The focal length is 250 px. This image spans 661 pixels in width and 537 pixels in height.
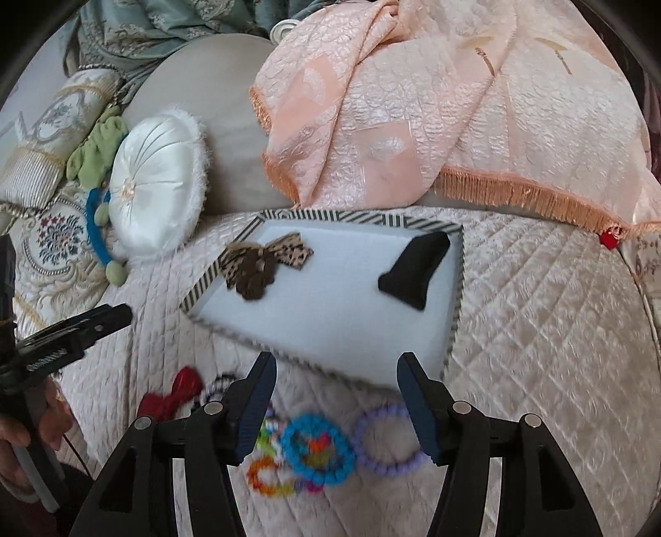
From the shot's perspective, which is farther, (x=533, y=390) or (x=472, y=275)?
(x=472, y=275)

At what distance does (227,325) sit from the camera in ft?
1.014

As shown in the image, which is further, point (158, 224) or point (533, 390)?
point (158, 224)

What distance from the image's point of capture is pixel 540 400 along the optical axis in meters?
0.164

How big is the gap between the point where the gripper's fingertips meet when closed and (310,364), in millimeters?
88

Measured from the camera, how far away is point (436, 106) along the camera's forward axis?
0.265 metres

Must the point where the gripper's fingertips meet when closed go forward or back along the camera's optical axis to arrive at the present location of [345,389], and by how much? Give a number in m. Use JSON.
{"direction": "forward", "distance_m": 0.098}

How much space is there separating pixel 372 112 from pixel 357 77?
7.3cm

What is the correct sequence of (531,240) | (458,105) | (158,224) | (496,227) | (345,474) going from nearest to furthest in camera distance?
(345,474)
(458,105)
(531,240)
(496,227)
(158,224)

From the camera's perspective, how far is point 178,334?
1.069ft

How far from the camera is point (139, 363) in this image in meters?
0.301

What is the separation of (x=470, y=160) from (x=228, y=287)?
403 millimetres

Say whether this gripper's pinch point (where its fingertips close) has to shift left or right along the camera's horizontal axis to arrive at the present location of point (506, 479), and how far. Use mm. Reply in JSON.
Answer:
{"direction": "right", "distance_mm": 53}

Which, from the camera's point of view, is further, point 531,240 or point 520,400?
point 531,240

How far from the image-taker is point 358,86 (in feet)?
0.998

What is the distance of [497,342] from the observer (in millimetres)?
217

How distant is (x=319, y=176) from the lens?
1.344 feet

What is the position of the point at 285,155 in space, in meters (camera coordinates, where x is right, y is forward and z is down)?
(-0.081, 0.388, -0.237)

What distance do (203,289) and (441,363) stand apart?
0.322 m

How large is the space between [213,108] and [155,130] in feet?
0.463

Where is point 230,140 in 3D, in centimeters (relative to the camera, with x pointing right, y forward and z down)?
(-22.2, 45.0, -33.2)

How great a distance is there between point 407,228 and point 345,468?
295mm

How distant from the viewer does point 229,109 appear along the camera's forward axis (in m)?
0.402

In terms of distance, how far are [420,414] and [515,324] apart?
0.720 feet

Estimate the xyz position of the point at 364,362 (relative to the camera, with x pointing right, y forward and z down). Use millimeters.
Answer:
(30, 238, 66)

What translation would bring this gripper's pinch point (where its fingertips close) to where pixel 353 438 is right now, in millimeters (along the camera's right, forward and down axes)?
(17, 64, 87)

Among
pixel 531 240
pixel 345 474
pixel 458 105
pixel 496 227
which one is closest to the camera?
pixel 345 474
